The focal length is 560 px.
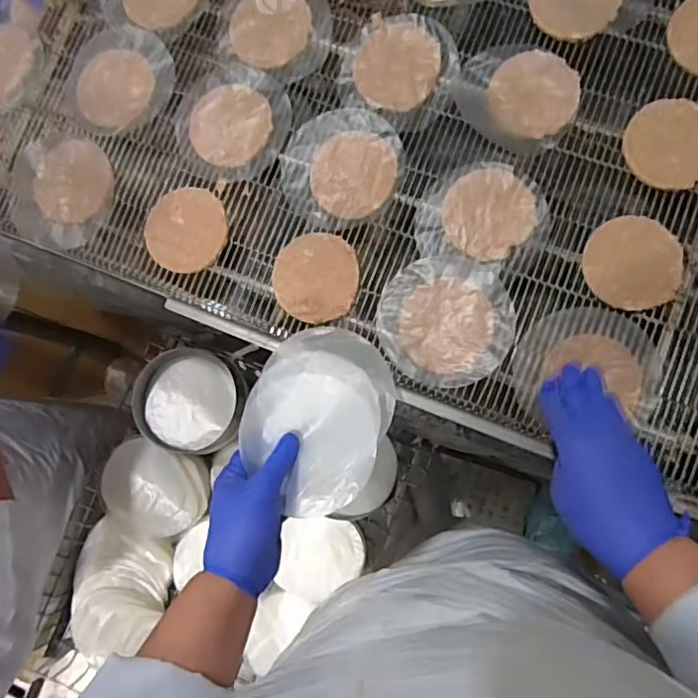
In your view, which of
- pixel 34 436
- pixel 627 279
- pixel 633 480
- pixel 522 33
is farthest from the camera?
pixel 34 436

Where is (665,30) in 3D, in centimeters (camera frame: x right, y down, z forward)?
(30.8, -31.0, 54.2)

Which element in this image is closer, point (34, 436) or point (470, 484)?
point (34, 436)

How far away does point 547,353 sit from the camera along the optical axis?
508 millimetres

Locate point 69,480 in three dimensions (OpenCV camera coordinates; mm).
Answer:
(-409, 193, 816)

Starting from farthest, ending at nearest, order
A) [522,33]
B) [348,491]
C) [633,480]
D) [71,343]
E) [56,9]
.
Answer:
[71,343]
[56,9]
[522,33]
[348,491]
[633,480]

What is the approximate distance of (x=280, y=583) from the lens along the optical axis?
0.799m

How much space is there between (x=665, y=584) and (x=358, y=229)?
38.1 cm

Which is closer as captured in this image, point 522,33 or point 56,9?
point 522,33

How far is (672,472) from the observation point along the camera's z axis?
494 millimetres

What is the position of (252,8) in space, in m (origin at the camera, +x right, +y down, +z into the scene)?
(-0.101, -0.357, 0.583)

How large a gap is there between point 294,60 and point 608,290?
0.388 m

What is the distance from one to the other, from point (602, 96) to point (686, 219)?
0.471 ft

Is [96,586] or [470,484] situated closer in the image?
[96,586]

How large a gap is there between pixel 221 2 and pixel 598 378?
536 millimetres

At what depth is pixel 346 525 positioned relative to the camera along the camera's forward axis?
31.38 inches

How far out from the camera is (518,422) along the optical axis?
50.6 centimetres

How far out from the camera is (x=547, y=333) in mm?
512

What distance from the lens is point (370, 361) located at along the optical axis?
18.72 inches

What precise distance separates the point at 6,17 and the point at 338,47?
436 millimetres

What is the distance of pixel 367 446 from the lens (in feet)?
1.531

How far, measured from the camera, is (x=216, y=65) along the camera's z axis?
22.93 inches

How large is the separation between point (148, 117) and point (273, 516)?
425mm
